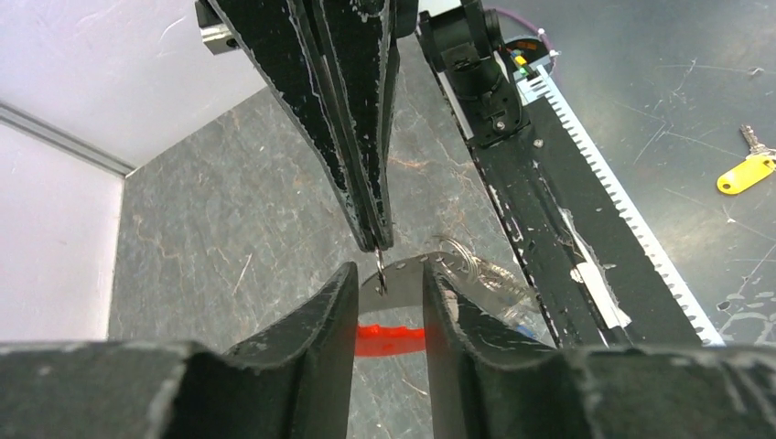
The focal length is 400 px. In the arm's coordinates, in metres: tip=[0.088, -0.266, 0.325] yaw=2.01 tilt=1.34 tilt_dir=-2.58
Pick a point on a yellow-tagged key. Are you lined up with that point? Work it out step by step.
Yellow-tagged key: pixel (739, 178)
Spot straight below the gripper: (389, 269)
Offset right in the picture ≈ 0.218 m
Offset up in the picture ≈ 0.146 m
Picture right, in the arm's axes = (cos(yaw), sin(yaw)) = (cos(2.01), sin(2.01)) = (-0.425, 0.905)
Picture up, in the arm's axes = (-sin(yaw), cos(yaw)) = (-0.905, -0.425)
Move = offset right * picture right + offset up * picture up = 0.218 * (-0.425, 0.905) + 0.146 * (-0.905, -0.425) = (-0.225, 0.135) m
Target = tip + move = (0.088, -0.266) + (-0.225, 0.135) = (-0.137, -0.131) m
Length of the move = sqrt((-0.225)^2 + 0.135^2) = 0.262 m
Lined up (within 0.02 m)? 0.262 >= 0.02, so no
